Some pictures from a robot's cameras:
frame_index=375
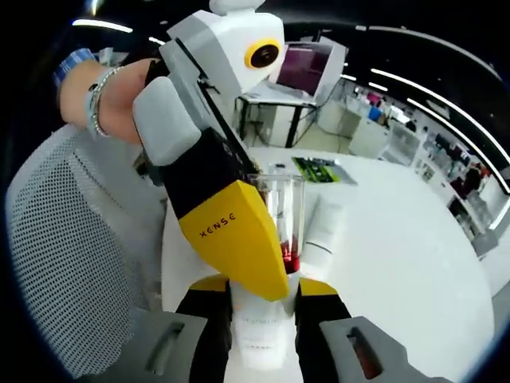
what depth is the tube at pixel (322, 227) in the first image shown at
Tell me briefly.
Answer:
23.4 cm.
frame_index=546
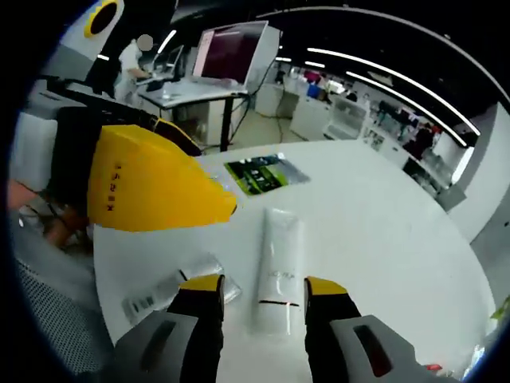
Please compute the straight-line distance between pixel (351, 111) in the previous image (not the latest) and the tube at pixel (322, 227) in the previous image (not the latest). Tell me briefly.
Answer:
I get 324.3 cm.
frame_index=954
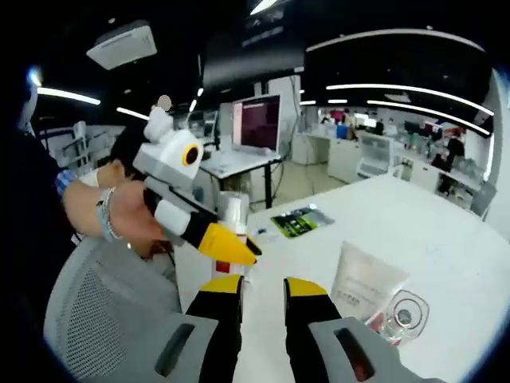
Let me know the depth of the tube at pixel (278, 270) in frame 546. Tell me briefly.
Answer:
It's 17.3 cm away.
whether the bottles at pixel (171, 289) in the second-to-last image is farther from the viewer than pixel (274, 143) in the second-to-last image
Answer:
no
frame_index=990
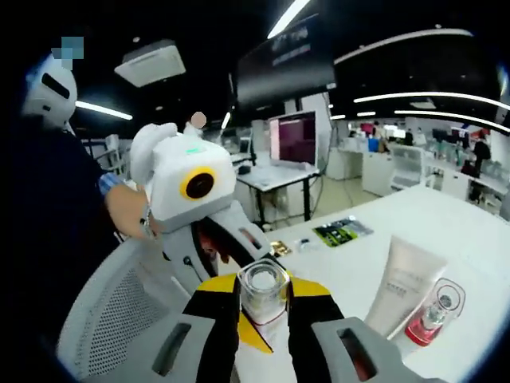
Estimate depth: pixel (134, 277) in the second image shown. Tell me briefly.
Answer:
Pixel (134, 277) in the second image shown sits about 14.2 cm away.
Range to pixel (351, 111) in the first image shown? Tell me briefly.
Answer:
Estimated at 255.0 cm.
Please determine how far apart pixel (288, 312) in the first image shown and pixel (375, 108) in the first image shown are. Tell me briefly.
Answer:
Best guess: 316.7 cm.
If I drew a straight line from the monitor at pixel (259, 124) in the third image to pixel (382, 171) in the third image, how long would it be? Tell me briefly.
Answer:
Just about 161.6 cm.
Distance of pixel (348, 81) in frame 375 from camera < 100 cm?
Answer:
no
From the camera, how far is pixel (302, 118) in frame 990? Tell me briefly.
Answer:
62.1 cm, roughly.
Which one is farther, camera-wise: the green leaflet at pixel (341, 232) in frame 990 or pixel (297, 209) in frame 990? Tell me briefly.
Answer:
I think pixel (297, 209) in frame 990.
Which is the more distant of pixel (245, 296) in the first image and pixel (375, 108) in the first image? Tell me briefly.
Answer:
Pixel (375, 108) in the first image is further.
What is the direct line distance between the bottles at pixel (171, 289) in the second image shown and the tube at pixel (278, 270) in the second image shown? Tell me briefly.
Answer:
Straight line: 11.4 cm.
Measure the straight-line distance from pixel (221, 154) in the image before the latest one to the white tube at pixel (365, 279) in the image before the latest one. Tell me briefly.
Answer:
About 75.7 cm apart.
